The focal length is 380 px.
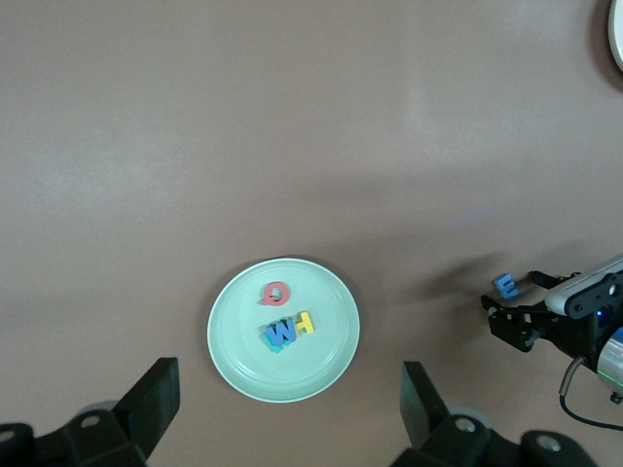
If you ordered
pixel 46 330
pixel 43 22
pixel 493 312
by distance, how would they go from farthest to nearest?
1. pixel 493 312
2. pixel 46 330
3. pixel 43 22

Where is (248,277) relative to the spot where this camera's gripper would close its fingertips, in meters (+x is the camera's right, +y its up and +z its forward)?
(-0.076, 0.010, 0.330)

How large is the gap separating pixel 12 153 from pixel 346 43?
42.1 cm

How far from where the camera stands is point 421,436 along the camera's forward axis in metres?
0.12

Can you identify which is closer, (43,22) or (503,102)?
(43,22)

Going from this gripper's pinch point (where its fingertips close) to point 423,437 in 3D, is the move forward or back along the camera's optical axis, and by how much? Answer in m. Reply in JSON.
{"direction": "back", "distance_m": 0.048}

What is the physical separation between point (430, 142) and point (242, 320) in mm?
352

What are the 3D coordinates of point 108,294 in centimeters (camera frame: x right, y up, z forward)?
(-26.1, -7.2, 47.4)

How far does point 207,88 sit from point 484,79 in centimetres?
37.1

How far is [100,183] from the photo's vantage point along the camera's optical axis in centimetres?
45.4

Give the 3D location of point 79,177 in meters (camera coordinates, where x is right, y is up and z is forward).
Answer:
(-0.283, 0.072, 0.449)

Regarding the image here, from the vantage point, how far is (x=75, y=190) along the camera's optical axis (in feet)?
1.48

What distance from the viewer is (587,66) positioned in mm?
541

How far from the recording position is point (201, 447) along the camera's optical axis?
0.52 m

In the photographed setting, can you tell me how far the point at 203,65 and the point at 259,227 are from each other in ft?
0.68

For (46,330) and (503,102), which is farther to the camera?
(503,102)

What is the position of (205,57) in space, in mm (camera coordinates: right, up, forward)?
(-132, 218, 454)

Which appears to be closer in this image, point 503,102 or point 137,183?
point 137,183

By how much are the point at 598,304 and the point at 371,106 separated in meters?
0.34

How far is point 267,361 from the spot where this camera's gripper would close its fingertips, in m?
0.38

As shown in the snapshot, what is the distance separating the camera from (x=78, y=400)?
0.49 meters

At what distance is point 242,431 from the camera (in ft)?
1.74

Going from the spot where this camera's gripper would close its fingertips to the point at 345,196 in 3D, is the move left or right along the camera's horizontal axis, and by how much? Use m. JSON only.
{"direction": "right", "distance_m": 0.051}

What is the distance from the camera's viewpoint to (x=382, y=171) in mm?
511

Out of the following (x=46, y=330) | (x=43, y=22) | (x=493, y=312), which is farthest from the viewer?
(x=493, y=312)

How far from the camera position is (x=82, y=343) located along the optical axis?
0.48 metres

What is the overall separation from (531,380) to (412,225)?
1.102ft
